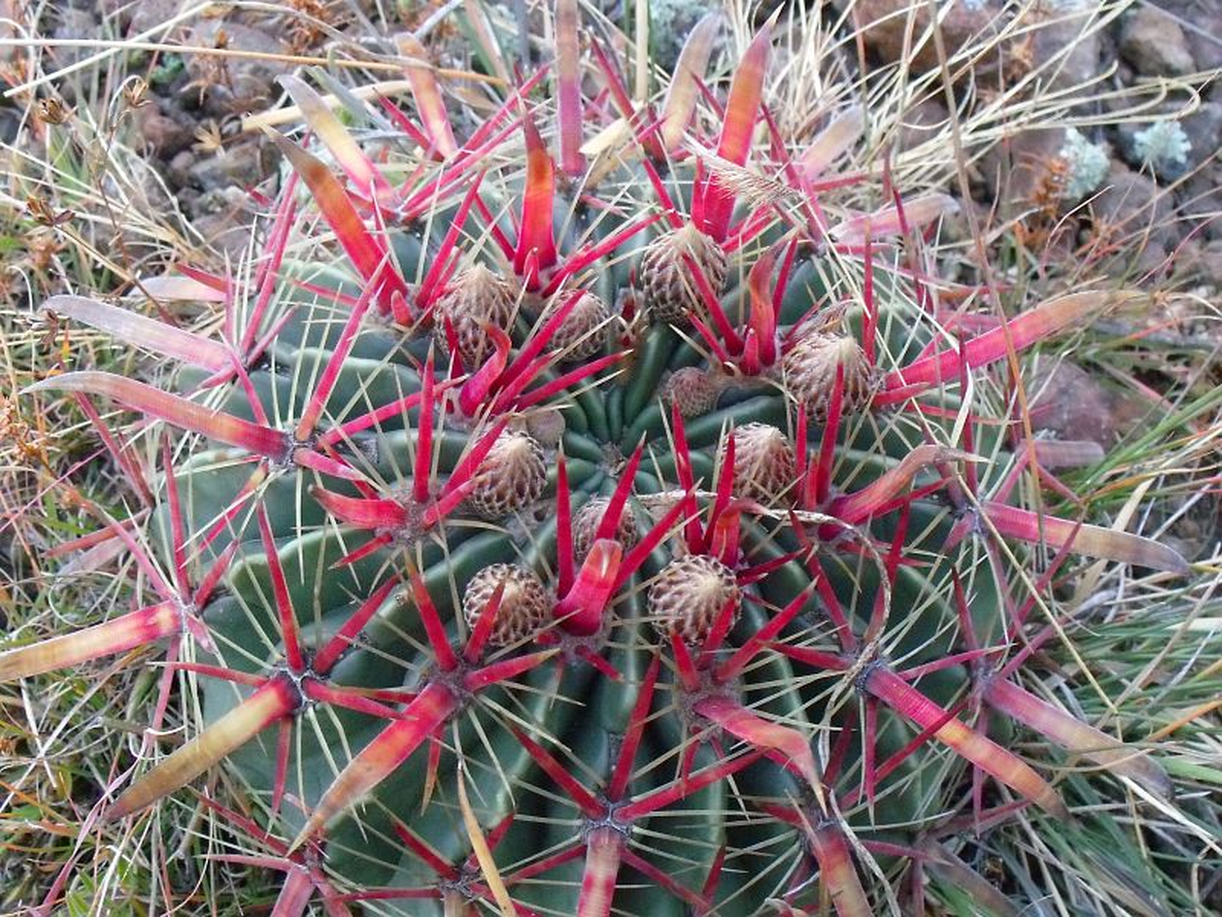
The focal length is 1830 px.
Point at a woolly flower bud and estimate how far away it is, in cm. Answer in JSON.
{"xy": [474, 314], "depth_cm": 41.5}
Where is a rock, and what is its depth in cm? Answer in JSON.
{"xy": [1080, 404], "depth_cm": 57.7}
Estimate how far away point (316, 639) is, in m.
0.403
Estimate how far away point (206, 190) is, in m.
0.624
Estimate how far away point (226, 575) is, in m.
0.417
